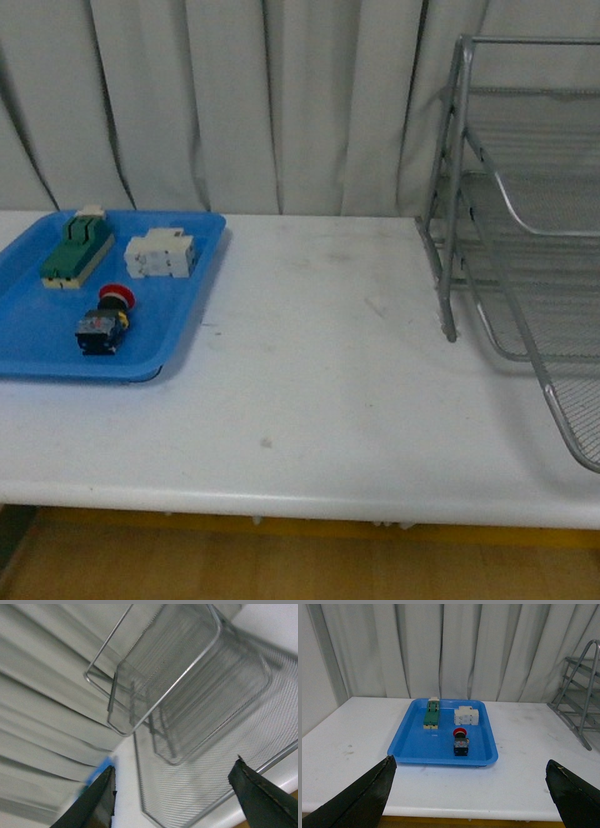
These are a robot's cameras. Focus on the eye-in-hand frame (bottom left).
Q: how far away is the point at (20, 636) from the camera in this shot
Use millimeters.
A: It's 532 millimeters away.
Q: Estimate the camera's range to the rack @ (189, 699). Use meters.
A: The camera is 0.535 meters from the rack @ (189, 699).
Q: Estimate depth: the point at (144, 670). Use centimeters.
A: Approximately 64.1 centimeters.
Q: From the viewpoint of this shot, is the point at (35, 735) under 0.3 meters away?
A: no
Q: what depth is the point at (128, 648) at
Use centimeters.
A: The depth is 59.6 centimeters.
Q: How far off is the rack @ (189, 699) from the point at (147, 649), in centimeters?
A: roughly 20.0 centimeters
